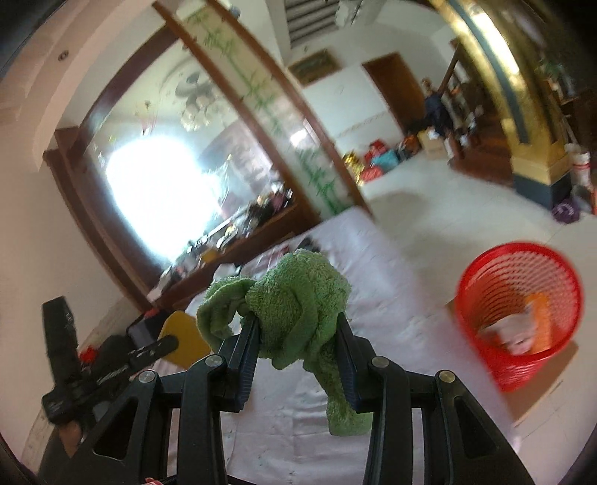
**Which one is more distant from the lens: the surface at (330, 78) or the crumpled green towel at (298, 294)?**
the surface at (330, 78)

**The surface at (397, 152) is how far from the camera?**
~366 cm

**Measure the crumpled green towel at (298, 294) to the surface at (397, 152), straight line.**
~452 cm

**distance the surface at (218, 335) and the surface at (239, 226)**
~110 cm

**Please estimate how far the surface at (285, 435) lies from the surface at (330, 78).**
~495 cm

